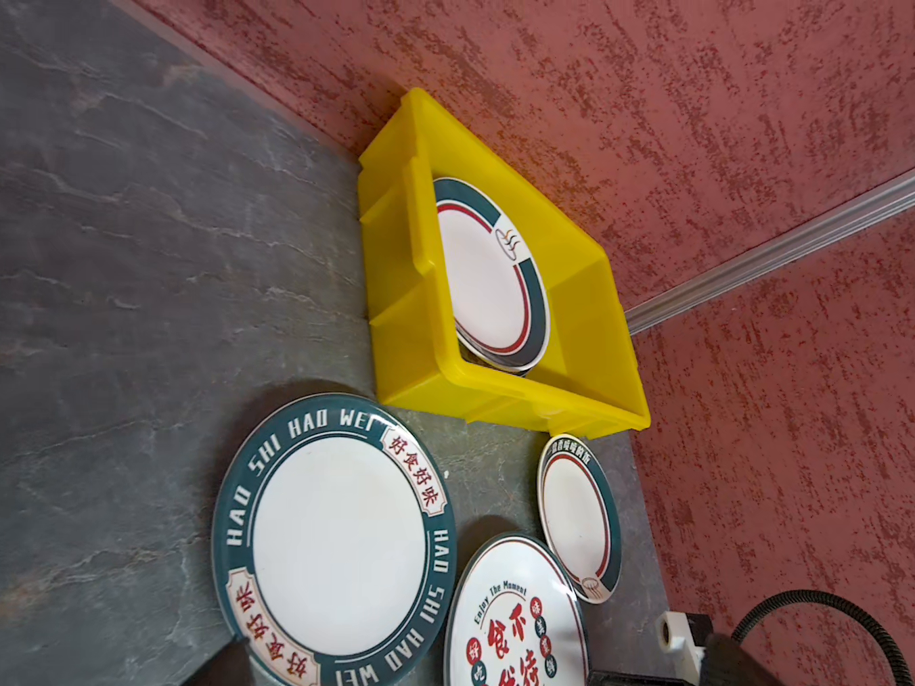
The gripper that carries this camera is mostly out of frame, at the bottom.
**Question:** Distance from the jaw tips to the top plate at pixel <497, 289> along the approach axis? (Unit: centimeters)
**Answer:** 39.6 centimeters.

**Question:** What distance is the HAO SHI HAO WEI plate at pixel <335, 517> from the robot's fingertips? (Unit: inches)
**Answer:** 9.4 inches.

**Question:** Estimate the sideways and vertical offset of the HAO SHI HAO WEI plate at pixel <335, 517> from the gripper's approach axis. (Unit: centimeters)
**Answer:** Left by 9.7 centimeters, down by 11.8 centimeters.

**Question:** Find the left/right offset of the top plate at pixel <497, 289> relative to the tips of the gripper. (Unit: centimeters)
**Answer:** Right by 2.1 centimeters.

